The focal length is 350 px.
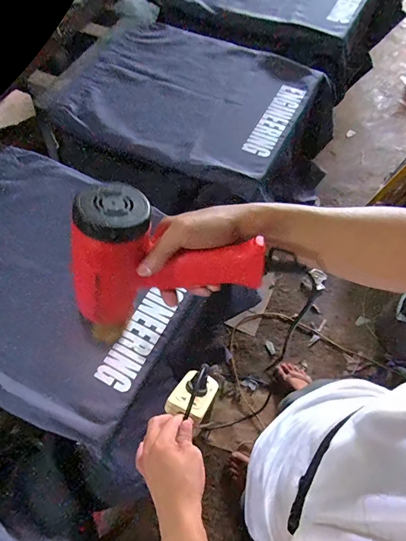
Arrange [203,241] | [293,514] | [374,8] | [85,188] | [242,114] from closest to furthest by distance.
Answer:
1. [203,241]
2. [293,514]
3. [85,188]
4. [242,114]
5. [374,8]

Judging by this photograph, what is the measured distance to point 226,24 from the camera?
1.036m

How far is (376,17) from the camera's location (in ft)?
3.409

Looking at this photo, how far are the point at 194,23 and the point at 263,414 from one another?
1395 mm

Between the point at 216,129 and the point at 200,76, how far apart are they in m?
0.185

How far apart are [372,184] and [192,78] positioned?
1.268 m

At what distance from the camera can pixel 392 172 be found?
1883 millimetres

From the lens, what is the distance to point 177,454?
1.375 feet

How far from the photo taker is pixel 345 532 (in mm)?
272

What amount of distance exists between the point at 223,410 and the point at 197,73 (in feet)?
3.718

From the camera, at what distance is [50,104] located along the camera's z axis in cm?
85.1

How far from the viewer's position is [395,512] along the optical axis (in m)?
0.240

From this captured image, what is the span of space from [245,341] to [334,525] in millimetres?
1214

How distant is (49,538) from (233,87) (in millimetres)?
953

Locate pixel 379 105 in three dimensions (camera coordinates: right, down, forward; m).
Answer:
(1.075, -1.009, 2.122)

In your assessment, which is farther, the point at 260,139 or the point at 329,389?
the point at 260,139

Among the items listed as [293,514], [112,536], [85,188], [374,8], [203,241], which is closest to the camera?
[203,241]

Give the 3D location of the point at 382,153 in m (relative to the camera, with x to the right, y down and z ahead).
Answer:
(0.958, -0.625, 1.862)

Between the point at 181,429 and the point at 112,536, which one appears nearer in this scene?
the point at 181,429

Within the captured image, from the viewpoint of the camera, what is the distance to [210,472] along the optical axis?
4.055 feet

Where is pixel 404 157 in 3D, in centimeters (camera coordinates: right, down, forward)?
(113.0, -63.2, 195.2)

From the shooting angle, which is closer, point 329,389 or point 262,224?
point 262,224

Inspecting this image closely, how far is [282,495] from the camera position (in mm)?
422
